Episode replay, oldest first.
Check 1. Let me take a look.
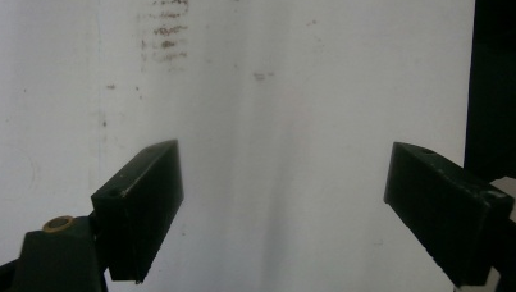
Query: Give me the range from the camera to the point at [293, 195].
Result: approx. 22.7 cm
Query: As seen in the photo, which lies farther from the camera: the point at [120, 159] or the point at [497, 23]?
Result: the point at [497, 23]
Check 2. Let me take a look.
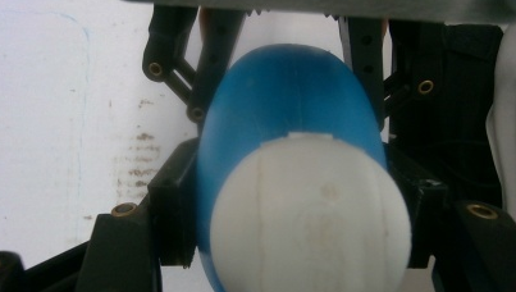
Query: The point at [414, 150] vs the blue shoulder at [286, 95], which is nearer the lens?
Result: the blue shoulder at [286, 95]
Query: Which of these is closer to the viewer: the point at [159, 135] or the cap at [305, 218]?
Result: the cap at [305, 218]
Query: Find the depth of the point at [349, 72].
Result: approx. 9.3 cm
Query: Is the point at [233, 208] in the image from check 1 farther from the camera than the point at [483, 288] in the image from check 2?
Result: yes
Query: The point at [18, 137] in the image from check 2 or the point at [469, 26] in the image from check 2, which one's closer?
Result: the point at [18, 137] in the image from check 2
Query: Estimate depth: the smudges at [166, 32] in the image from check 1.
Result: approx. 22.9 cm
